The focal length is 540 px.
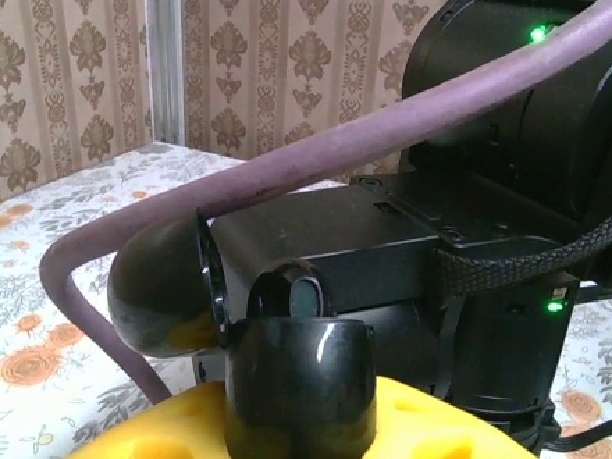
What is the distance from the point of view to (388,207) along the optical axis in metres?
0.158

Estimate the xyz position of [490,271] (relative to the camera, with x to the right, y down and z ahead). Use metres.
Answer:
(0.046, 0.011, 0.137)

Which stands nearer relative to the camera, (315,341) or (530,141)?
(315,341)

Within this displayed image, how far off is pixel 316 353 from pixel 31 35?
2.452 ft

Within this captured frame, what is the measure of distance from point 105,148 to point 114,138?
2.5 cm

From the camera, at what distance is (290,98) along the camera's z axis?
82.7 cm

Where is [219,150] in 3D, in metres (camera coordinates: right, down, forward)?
(-0.151, -0.136, 0.930)

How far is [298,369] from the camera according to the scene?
0.066m

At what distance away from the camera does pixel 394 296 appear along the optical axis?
142 millimetres

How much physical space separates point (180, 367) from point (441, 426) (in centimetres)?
36.3

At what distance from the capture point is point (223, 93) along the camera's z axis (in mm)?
879

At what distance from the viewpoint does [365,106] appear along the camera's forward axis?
0.779 metres

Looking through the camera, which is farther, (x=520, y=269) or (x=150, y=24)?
(x=150, y=24)

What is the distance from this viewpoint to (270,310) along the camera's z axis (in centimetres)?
7.8

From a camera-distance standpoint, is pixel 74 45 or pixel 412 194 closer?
pixel 412 194

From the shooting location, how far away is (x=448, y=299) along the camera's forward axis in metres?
0.150

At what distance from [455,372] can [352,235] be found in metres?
0.069
